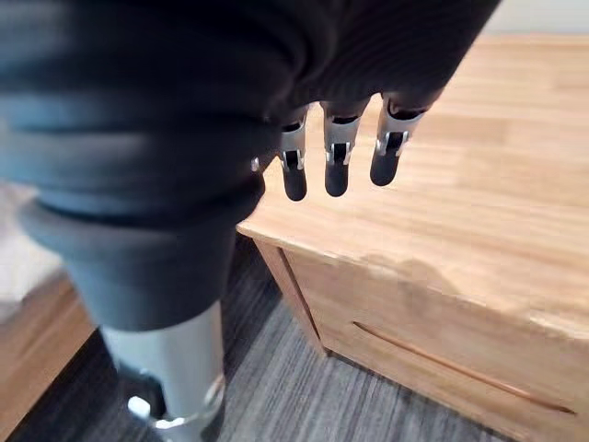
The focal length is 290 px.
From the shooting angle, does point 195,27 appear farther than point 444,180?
No

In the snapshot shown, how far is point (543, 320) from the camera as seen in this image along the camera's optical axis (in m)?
0.237

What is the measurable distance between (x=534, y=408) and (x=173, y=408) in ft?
1.718

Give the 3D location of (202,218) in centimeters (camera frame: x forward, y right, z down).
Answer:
(6.1, -1.6, -0.3)

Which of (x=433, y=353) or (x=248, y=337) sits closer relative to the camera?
(x=433, y=353)

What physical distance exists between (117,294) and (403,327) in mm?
401

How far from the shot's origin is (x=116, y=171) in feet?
0.163

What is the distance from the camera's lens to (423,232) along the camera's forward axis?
0.986 feet

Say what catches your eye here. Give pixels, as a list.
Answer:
- wooden nightstand (479, 212)

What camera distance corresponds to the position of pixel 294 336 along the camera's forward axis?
770mm

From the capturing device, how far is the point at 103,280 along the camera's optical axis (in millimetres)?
61

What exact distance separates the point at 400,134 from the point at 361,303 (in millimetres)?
295

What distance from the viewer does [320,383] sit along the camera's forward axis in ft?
2.290

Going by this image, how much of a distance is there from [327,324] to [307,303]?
0.274 ft

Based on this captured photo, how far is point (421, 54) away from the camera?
0.252 feet

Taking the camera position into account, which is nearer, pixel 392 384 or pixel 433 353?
pixel 433 353

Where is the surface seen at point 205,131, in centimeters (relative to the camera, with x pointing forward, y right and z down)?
(5.3, -1.4, -1.9)

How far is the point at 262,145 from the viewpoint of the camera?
66 mm
